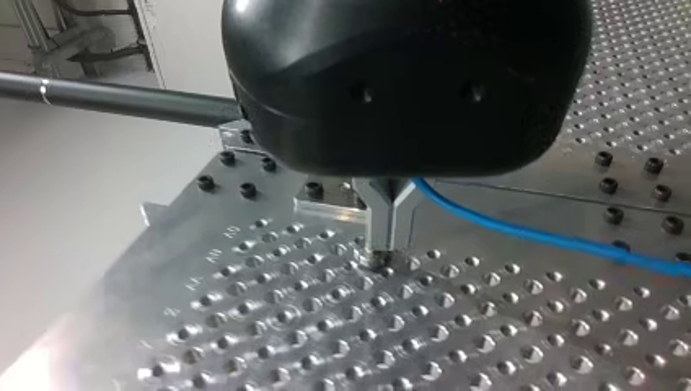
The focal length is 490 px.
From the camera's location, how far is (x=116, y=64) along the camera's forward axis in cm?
213.7

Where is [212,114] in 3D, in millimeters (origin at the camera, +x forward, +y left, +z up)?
(464, 128, 86)

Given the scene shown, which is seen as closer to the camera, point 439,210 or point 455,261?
point 455,261

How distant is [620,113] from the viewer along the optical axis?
1.247 feet

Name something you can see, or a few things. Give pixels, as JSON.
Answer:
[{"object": "blue cable", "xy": [523, 233]}]

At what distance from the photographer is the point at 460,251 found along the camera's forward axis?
0.865 ft

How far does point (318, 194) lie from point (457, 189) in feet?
0.28

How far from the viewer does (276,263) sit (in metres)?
0.26

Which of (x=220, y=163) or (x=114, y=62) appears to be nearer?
(x=220, y=163)

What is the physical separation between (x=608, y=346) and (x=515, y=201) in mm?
104

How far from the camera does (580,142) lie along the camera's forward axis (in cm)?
34.9

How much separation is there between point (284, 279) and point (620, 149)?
0.805 ft

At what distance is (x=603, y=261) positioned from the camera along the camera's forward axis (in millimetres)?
255

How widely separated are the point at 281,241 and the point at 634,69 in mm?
360

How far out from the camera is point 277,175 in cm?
32.5

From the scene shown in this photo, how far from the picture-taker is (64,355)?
0.715 feet

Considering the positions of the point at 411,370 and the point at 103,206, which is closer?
the point at 411,370

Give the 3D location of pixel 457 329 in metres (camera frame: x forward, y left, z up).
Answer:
(0.224, -0.048, -0.056)
